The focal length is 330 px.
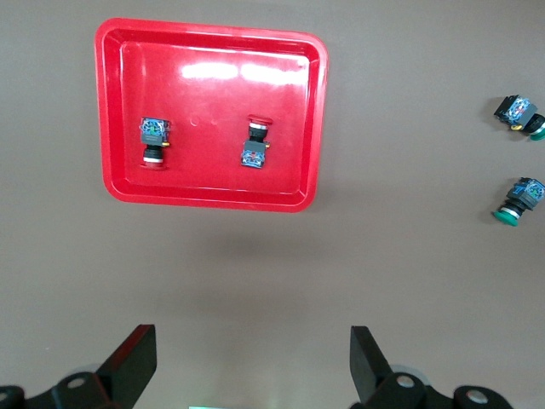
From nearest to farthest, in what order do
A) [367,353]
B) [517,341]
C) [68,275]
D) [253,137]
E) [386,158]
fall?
1. [367,353]
2. [253,137]
3. [386,158]
4. [68,275]
5. [517,341]

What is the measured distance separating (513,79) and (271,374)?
2.169ft

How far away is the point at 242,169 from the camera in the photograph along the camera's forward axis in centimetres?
53.6

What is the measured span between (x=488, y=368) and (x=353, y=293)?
326 millimetres

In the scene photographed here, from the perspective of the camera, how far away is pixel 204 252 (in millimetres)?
572

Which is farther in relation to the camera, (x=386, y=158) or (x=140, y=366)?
(x=386, y=158)

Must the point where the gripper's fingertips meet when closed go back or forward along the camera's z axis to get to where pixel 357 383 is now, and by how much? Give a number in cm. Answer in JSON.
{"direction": "back", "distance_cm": 2.7}

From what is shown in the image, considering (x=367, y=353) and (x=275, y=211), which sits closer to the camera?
(x=367, y=353)

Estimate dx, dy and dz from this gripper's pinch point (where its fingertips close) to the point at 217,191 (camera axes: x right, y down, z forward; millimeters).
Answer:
(-84, -90, 377)

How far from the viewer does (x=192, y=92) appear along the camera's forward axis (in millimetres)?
504

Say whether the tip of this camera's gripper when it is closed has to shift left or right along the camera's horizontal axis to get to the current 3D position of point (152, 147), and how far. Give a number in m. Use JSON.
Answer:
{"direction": "left", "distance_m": 0.175}

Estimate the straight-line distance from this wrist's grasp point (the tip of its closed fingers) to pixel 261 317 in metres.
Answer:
0.46

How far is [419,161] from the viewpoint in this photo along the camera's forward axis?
0.54 m

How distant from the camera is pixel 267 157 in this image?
0.53 meters

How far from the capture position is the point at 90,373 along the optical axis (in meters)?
0.11

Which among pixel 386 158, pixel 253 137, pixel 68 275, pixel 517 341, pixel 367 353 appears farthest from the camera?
pixel 517 341

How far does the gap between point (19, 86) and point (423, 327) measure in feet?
2.61

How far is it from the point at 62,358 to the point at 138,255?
0.884 feet

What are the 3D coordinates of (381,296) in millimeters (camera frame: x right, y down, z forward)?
(195, 162, 601)

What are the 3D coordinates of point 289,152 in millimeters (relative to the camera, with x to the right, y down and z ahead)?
(22, -89, 531)

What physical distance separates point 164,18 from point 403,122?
39.4 cm

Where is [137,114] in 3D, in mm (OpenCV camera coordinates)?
(-214, -145, 510)

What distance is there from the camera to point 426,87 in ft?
1.68

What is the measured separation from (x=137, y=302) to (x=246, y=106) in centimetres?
39.7

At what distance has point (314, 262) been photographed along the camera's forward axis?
0.58 m

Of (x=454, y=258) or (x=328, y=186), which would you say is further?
(x=454, y=258)

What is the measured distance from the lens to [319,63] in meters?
0.47
